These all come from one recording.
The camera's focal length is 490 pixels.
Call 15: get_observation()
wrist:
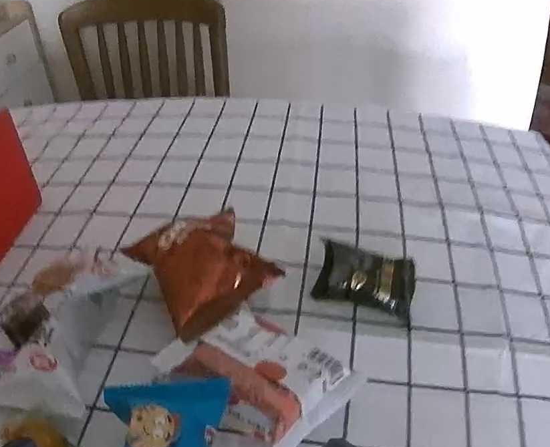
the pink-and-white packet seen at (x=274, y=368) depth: 0.25 m
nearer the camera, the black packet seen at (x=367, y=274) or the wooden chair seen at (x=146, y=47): the black packet
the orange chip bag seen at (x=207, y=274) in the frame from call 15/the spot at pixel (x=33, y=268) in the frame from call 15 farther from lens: the spot at pixel (x=33, y=268) in the frame from call 15
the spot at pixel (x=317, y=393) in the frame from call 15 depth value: 0.24 m
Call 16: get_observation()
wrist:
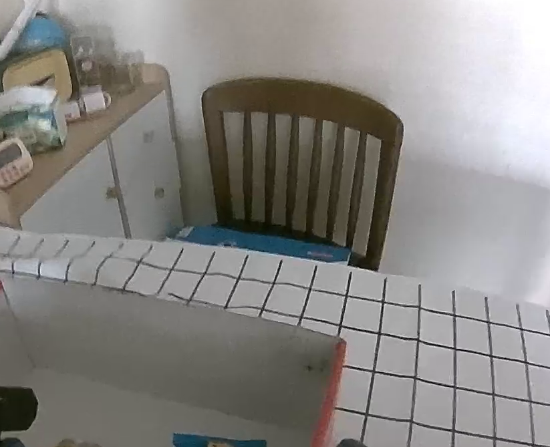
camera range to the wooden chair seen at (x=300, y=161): 1.11 m
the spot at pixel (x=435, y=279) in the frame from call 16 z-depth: 1.22 m
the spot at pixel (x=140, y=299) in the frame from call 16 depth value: 0.33 m
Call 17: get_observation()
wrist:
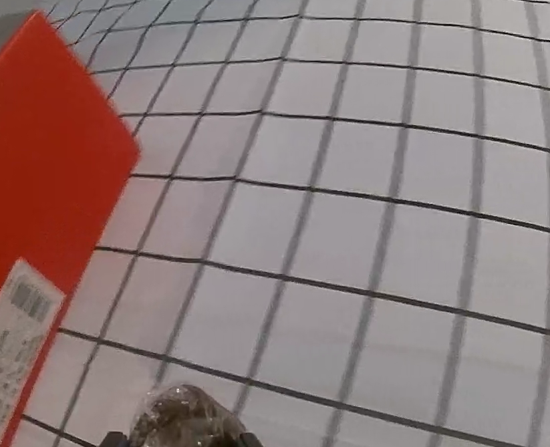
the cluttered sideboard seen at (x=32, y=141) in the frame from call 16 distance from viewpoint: 0.73 m
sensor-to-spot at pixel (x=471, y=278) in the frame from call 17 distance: 0.19 m
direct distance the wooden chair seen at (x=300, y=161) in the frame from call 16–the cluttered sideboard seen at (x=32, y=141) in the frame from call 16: 0.58 m
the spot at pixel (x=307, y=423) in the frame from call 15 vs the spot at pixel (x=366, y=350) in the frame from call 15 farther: the spot at pixel (x=366, y=350) in the frame from call 15
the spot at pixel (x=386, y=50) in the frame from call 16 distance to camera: 0.97 m
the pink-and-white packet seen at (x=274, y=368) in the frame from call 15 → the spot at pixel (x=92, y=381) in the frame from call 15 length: 0.12 m
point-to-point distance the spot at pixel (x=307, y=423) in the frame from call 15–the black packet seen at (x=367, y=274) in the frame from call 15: 0.11 m
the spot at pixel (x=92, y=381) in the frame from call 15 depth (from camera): 0.28 m
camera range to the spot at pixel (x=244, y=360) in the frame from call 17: 0.19 m
